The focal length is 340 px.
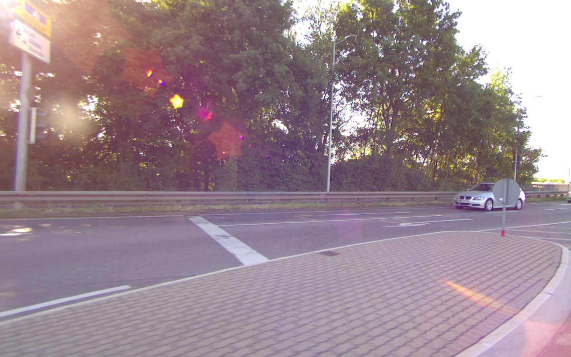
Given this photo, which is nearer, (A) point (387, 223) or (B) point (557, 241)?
(B) point (557, 241)

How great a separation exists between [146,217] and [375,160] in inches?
609

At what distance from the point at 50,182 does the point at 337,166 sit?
1485 cm

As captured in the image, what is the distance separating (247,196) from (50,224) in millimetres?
7508

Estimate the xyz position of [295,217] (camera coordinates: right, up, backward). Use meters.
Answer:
(0.33, -1.27, -11.62)

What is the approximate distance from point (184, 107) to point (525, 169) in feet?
115

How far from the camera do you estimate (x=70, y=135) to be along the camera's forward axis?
756 inches

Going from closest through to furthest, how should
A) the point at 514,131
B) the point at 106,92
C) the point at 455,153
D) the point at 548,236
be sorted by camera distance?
the point at 548,236 → the point at 106,92 → the point at 514,131 → the point at 455,153

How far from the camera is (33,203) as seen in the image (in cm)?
1197

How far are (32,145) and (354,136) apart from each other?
19264mm

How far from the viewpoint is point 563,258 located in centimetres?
574

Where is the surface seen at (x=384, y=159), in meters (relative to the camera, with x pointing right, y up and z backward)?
(6.52, 1.19, -22.38)

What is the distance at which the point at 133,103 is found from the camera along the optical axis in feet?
49.7

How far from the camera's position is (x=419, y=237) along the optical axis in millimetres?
7486

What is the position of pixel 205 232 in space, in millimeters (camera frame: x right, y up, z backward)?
(-1911, -1249, -8354)

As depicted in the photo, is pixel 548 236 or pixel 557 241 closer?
pixel 557 241

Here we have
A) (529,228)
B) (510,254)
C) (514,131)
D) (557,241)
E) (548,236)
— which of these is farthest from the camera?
(514,131)

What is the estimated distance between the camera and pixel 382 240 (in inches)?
279

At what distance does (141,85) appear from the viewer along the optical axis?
18.9m

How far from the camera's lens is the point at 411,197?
19.3 meters

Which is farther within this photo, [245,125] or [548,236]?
[245,125]

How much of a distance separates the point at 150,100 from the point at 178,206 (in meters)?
6.47

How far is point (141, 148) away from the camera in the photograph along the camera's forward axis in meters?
17.8
